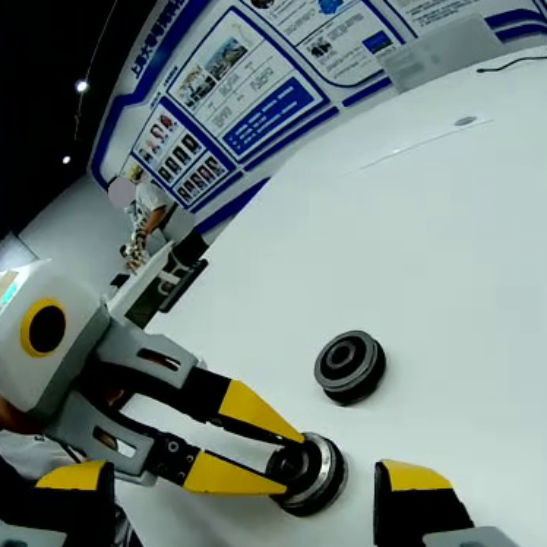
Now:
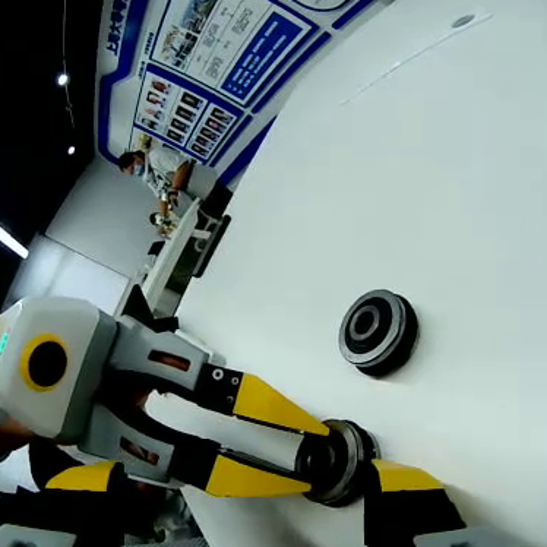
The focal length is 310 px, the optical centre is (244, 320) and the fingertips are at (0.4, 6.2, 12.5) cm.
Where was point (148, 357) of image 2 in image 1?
[136, 354]
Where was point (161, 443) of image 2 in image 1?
[140, 436]
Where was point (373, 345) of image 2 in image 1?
[345, 374]
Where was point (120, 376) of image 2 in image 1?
[103, 368]
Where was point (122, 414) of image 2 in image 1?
[98, 404]
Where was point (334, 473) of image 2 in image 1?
[305, 479]
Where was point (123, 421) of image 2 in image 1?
[100, 411]
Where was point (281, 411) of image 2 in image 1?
[264, 416]
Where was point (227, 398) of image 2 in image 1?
[213, 399]
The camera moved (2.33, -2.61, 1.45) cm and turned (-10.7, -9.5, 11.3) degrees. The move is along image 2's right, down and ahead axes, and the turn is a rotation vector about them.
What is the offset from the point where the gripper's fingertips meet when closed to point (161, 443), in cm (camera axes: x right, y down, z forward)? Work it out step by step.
In image 1: (140, 436)
Lens distortion: large, but it has little effect on this depth
Without the rotation = (140, 436) rotated by (10.7, 9.5, -11.3) degrees = (215, 383)
Disparity in y = 383 - 443 = -60 px
Pixels from centre = 383 - 320 = 63 px
Depth = (focal length * move down - pixels from centre * move ahead) / disparity = (310 * (-2.61) - 63 * 1.45) / (-60) = (-809.1 - 91.35) / (-60) = -900.45 / (-60) = 15.0 cm
Right of the camera: about -4.3 cm
Down from the camera: about 6.5 cm
Offset = (right, down, depth) - fingertips = (-4.3, 6.5, 15.0) - (0.4, 6.2, 12.5) = (-4.7, 0.3, 2.5) cm
Would the fingertips close on that exact spot? no
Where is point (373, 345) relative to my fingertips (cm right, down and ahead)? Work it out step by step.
In image 1: (345, 374)
Lens distortion: small
Without the rotation = (345, 374) rotated by (10.7, 9.5, -11.3) degrees = (408, 290)
Disparity in y = 290 - 345 = -55 px
Pixels from centre = 290 - 320 = -30 px
Depth = (focal length * move down - pixels from centre * move ahead) / disparity = (310 * (-2.61) - (-30) * 1.45) / (-55) = (-809.1 - (-43.5)) / (-55) = -765.6 / (-55) = 13.9 cm
Right of the camera: about 6.2 cm
Down from the camera: about 1.2 cm
Offset = (right, down, depth) - fingertips = (6.2, 1.2, 13.9) - (0.4, 6.2, 12.5) = (5.8, -5.0, 1.4) cm
Would the fingertips close on that exact spot? no
